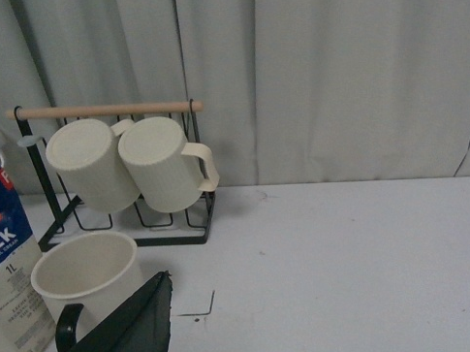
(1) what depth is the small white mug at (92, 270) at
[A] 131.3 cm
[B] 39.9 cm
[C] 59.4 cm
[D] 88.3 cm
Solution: B
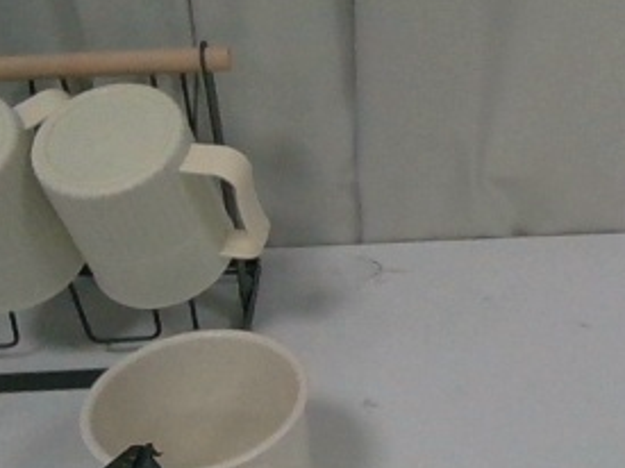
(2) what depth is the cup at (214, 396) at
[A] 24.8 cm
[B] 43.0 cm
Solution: B
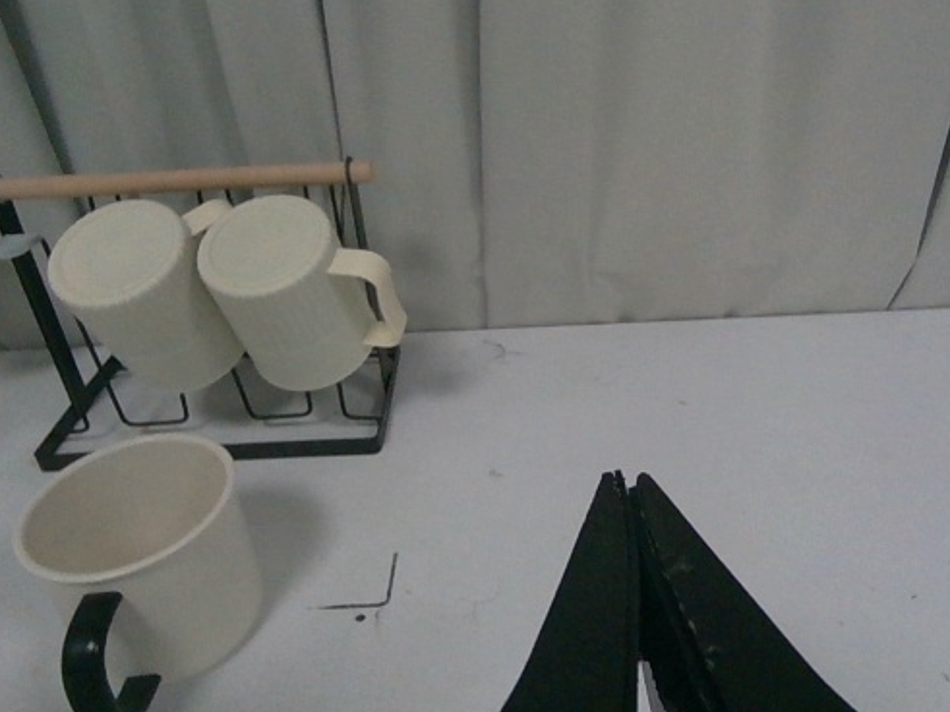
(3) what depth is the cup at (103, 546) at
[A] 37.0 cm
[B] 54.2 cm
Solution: A
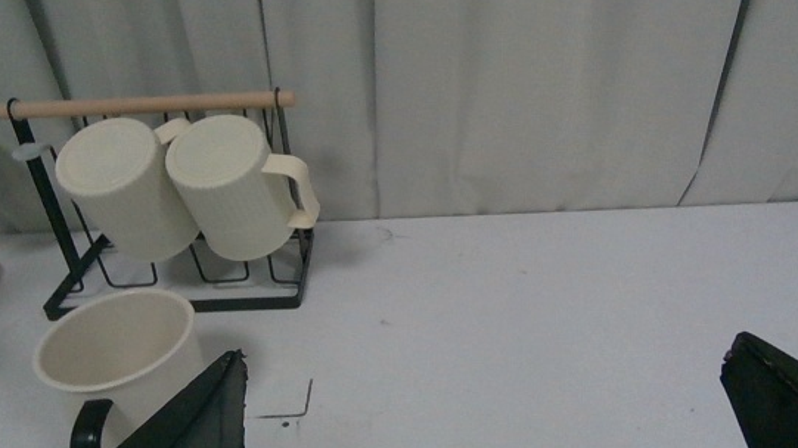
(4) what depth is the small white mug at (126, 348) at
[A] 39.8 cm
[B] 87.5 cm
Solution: A
